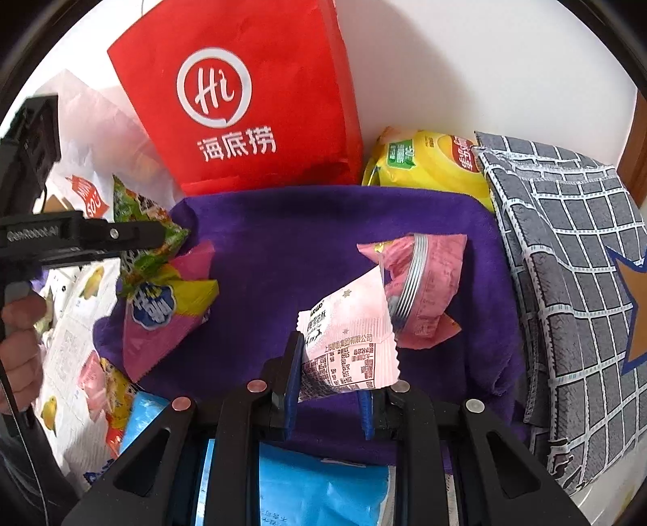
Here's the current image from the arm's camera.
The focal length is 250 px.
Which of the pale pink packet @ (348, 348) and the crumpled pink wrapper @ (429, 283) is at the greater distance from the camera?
The crumpled pink wrapper
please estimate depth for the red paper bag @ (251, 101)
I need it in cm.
16.5 cm
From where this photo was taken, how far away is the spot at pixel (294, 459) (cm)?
9.0 cm
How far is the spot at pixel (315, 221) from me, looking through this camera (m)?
0.234 m
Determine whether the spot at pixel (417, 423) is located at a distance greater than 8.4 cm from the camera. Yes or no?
No
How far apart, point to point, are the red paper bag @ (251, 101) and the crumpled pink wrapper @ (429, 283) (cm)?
19.7 cm
